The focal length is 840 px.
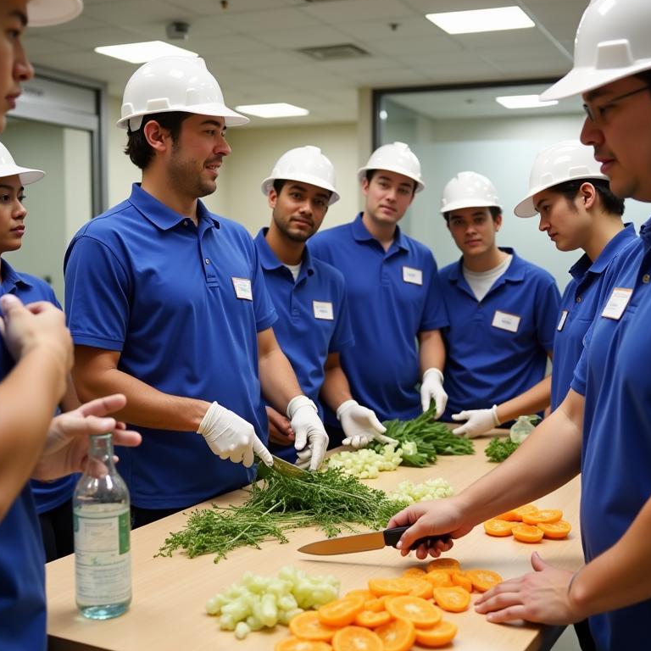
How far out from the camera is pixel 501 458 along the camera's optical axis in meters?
3.01

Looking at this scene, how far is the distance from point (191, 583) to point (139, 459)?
27.4 inches

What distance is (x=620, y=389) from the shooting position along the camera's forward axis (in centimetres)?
134

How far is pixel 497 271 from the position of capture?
4084 mm

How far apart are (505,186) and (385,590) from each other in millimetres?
7356

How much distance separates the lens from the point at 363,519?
2.14 metres

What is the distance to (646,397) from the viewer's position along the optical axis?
1.29 meters

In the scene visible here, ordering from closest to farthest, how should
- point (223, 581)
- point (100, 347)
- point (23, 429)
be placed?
point (23, 429) → point (223, 581) → point (100, 347)

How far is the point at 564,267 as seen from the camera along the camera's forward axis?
8.11 metres

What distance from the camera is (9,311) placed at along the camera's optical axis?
123 cm

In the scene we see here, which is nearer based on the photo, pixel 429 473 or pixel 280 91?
pixel 429 473

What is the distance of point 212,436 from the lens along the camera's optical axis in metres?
2.24

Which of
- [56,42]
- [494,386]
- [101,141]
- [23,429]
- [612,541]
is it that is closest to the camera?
[23,429]

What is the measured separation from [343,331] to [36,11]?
8.52ft

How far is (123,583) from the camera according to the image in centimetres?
154

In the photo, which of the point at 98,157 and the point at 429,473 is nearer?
the point at 429,473

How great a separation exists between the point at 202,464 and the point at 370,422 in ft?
3.38

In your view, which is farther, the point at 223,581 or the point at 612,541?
the point at 223,581

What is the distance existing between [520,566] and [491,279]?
240cm

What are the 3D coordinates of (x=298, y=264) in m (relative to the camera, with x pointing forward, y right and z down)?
(3.68, -0.12, -0.26)

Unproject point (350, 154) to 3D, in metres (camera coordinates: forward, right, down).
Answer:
(12.07, 0.36, -2.44)

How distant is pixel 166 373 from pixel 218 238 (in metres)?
0.49

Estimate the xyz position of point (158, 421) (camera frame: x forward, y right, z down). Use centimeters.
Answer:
(225, -44, 26)
